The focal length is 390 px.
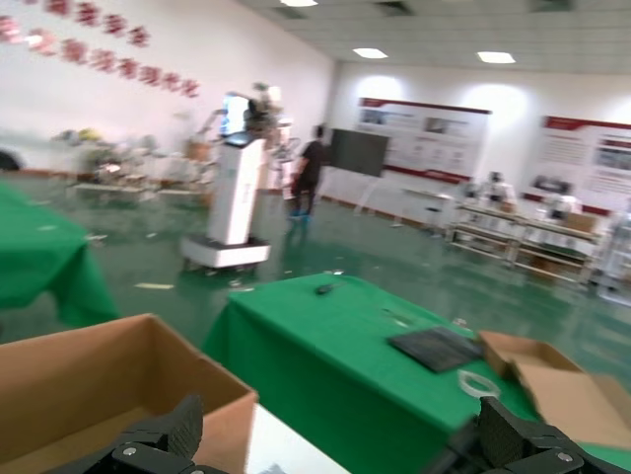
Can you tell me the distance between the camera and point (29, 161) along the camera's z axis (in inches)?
204.76

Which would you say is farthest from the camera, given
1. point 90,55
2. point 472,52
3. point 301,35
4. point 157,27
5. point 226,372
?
point 301,35

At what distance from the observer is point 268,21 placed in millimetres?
7492

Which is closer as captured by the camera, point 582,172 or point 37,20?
point 37,20

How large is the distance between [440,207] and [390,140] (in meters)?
1.755

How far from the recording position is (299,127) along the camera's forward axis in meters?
8.731

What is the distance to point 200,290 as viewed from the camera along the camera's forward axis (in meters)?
3.041

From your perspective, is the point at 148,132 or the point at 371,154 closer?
the point at 148,132

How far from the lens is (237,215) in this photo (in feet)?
10.647

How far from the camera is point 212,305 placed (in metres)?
2.832

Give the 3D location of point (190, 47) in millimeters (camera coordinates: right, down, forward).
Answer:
(-2144, -3240, 6488)

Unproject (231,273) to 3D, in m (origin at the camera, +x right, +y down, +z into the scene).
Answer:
(-0.780, 0.303, 3.502)

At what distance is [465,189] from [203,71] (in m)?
5.281

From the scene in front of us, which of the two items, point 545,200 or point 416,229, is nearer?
point 545,200

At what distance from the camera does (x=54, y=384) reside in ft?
1.624

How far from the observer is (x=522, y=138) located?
6973mm

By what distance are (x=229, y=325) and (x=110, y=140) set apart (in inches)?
231.17

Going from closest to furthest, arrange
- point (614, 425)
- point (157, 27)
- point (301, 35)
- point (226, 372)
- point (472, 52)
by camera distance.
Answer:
point (226, 372), point (614, 425), point (157, 27), point (472, 52), point (301, 35)

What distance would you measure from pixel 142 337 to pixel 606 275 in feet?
23.065

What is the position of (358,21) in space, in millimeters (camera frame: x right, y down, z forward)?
(710, -3787, 6662)

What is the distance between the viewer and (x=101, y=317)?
53.20 inches

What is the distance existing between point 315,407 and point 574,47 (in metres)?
7.179

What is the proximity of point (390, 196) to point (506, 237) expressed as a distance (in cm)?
243.5
